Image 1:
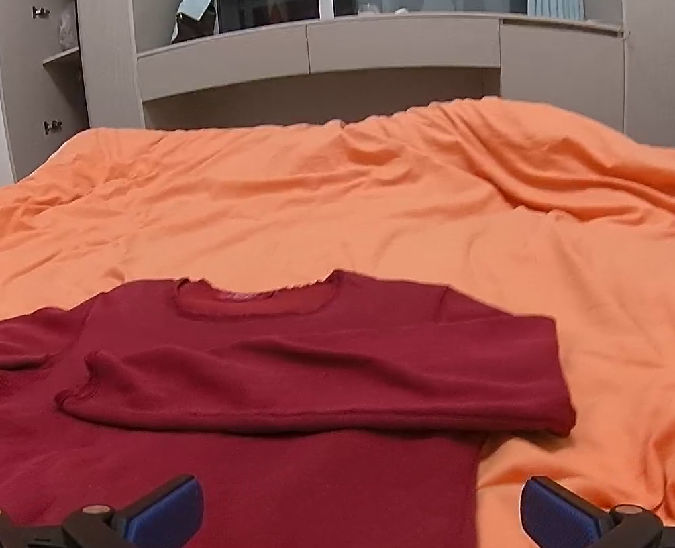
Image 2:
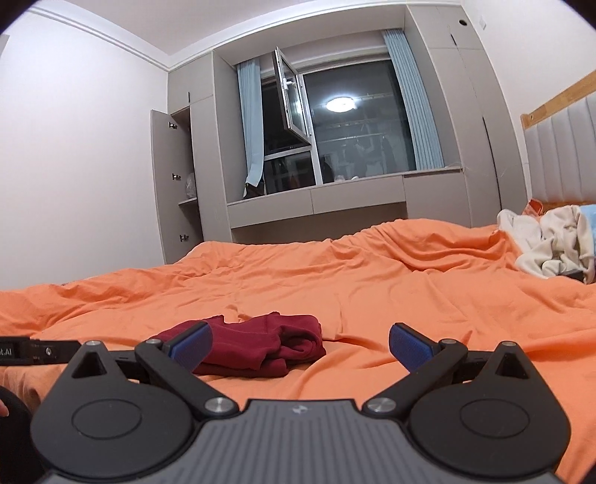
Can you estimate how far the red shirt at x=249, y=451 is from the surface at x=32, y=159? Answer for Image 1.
86.3 inches
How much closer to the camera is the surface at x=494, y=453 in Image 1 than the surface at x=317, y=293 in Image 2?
21.0 inches
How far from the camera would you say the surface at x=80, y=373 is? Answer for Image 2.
2.4 inches
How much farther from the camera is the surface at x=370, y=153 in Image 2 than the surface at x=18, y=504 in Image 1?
99.1 inches
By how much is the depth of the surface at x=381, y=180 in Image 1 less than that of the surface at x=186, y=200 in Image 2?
58.6 inches
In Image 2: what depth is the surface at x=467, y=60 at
59.1 inches
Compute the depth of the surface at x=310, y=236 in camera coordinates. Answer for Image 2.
87.7 inches
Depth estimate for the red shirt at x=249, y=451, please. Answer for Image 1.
10.1 inches
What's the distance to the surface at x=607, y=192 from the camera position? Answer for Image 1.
27.7 inches
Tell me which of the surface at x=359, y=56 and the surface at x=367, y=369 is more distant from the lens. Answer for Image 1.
The surface at x=359, y=56
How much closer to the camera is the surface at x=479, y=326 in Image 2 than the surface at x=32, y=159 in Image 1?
59.1 inches
